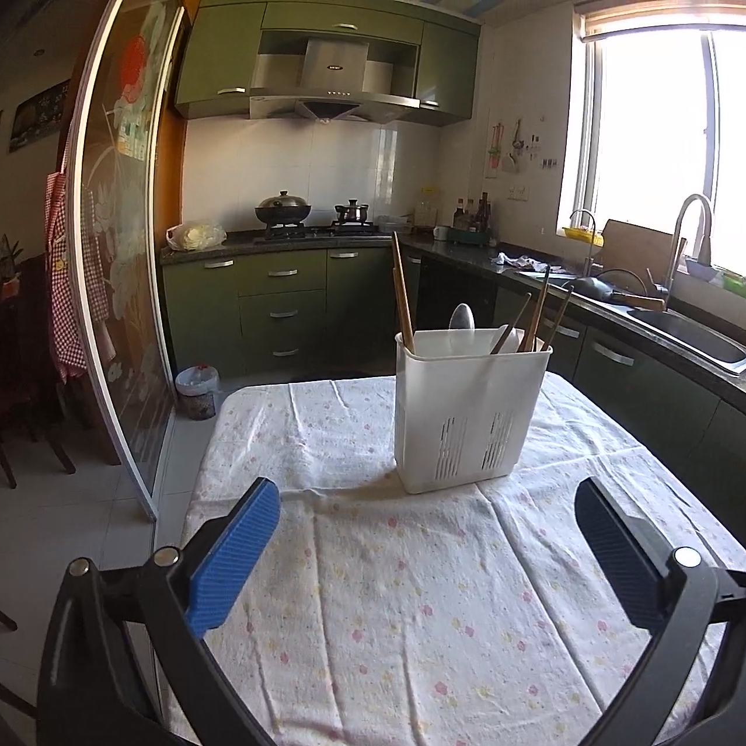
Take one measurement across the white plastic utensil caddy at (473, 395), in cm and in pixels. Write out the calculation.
True span ≈ 16.2 cm
Endpoints: (473, 331), (473, 481)
Span in the image = 481 - 331 = 150 px
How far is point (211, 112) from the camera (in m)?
1.374
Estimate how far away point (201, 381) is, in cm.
157.6
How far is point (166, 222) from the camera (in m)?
1.448
